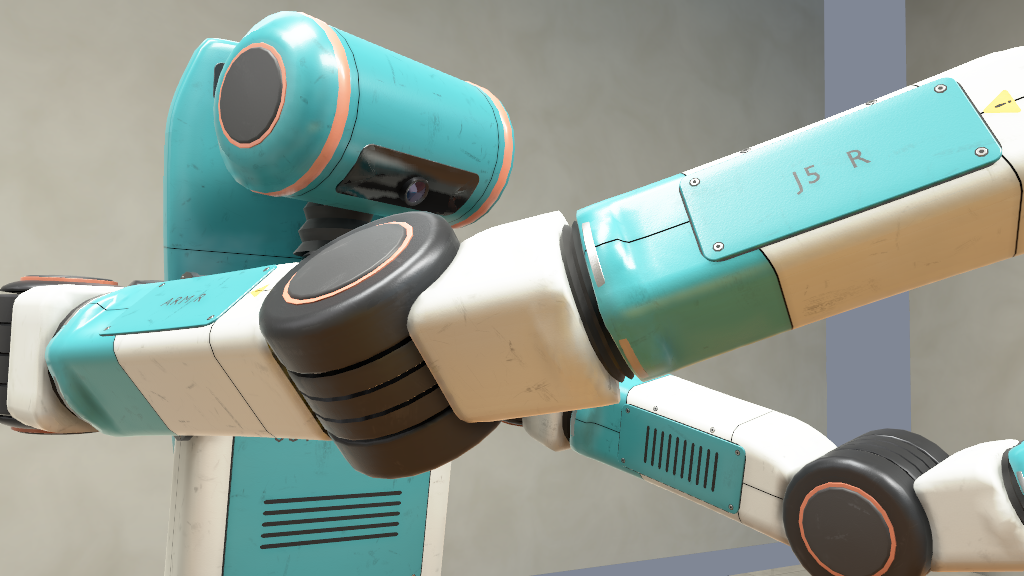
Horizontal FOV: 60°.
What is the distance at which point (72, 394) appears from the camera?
0.525 m

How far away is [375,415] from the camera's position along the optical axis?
0.379 m

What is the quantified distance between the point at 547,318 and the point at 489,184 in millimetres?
426

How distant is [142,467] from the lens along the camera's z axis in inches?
135.71

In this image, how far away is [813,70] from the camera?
18.653 feet

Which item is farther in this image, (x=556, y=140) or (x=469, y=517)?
(x=556, y=140)

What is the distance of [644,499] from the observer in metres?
4.761

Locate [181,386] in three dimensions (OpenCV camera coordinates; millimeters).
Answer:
(-175, 52, 466)

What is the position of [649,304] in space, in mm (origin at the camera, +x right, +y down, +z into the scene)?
(50, 6, 324)

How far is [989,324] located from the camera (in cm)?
462.1

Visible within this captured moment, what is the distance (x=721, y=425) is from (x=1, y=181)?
3.334 metres

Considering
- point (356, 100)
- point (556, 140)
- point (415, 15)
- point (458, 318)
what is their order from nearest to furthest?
point (458, 318) < point (356, 100) < point (415, 15) < point (556, 140)

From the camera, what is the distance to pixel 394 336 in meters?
0.363

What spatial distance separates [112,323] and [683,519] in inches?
185.91

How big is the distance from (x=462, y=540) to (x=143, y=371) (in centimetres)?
386.5

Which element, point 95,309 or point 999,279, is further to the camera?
point 999,279

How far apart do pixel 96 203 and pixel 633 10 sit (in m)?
2.988

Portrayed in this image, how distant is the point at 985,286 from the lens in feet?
15.260

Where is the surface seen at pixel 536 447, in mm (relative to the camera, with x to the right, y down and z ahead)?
(123, 798, 4414)

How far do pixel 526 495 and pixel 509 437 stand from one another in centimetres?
30.7

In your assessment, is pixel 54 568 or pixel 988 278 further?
pixel 988 278

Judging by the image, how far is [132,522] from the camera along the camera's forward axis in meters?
3.418

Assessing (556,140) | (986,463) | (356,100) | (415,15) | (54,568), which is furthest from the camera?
(556,140)
